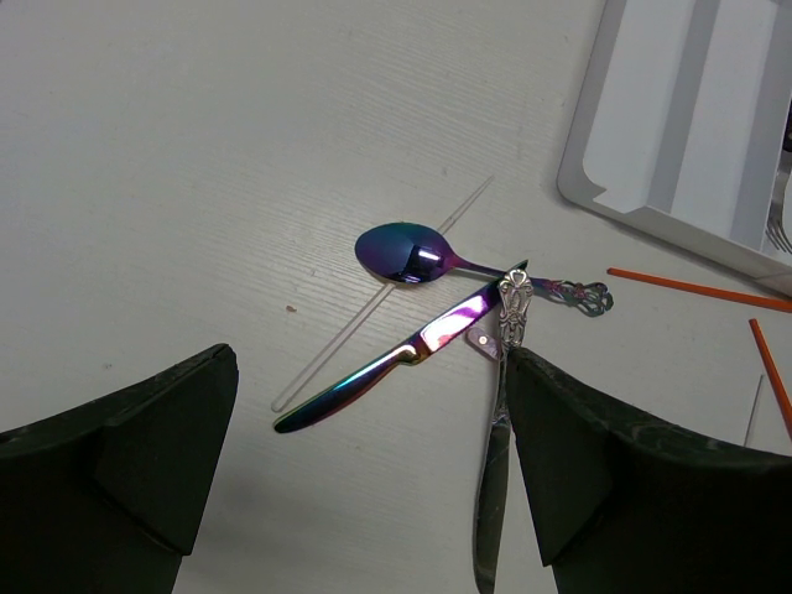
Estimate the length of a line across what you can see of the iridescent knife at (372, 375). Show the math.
True span ≈ 18.1 cm
Edge pixels: (284, 432), (499, 294)
Apparent span = √((499 − 284)² + (432 − 294)²) = 255 px
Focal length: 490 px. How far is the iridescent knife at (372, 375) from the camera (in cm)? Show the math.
Distance = focal length × true span ÷ apparent span = 490 × 18.1 ÷ 255 = 34.8 cm
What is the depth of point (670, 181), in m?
0.391
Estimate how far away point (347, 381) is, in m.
0.333
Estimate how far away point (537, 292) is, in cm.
36.8
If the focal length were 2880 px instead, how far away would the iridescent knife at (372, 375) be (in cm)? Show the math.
Distance = focal length × true span ÷ apparent span = 2880 × 18.1 ÷ 255 = 204.4 cm
